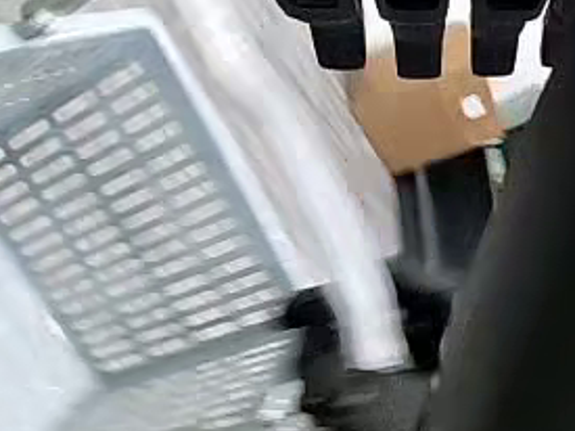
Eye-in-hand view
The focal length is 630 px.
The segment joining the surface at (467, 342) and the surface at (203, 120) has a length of 0.41 meters.
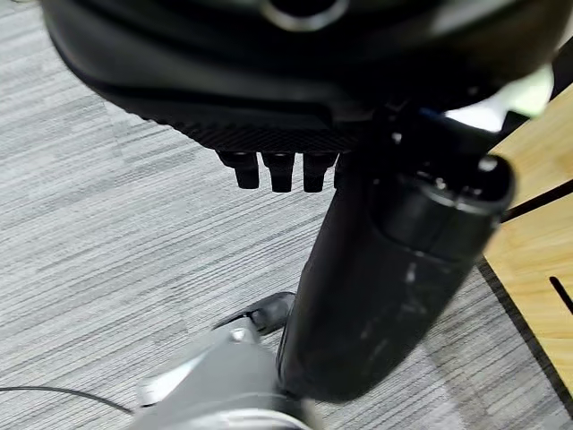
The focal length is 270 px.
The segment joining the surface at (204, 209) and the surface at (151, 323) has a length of 0.28 meters.
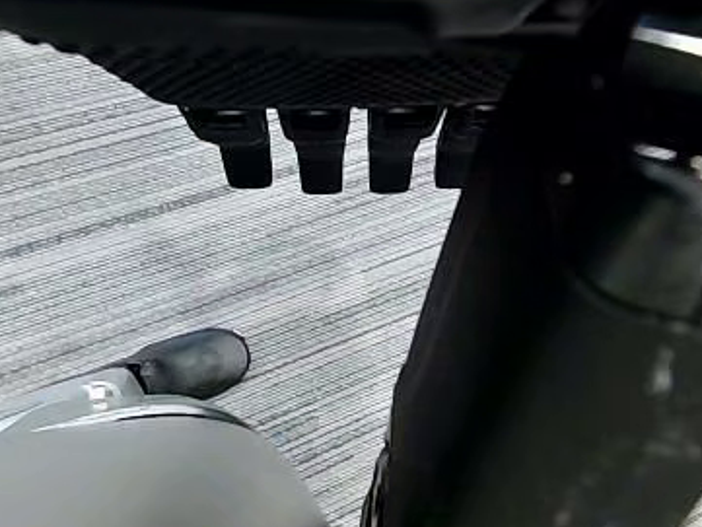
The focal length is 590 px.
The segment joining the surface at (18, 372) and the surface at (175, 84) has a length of 0.54 meters.
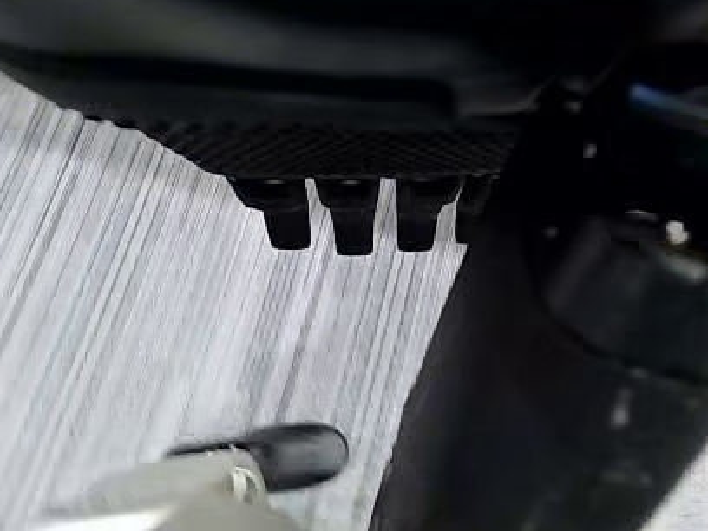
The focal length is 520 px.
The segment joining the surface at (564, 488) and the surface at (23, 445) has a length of 0.65 meters.
